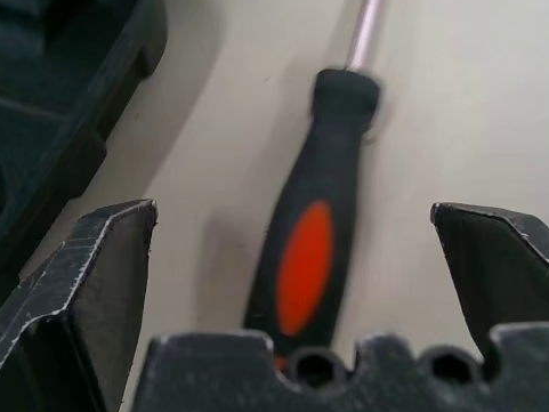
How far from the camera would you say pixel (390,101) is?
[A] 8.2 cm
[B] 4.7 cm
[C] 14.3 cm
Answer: [C] 14.3 cm
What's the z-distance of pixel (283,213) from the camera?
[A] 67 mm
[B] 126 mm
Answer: [B] 126 mm
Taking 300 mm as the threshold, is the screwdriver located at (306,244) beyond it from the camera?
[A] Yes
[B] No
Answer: [B] No
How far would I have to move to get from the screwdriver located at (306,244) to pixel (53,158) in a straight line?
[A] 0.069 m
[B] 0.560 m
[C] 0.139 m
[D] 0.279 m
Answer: [A] 0.069 m
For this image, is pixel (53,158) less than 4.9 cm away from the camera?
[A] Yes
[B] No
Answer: [B] No
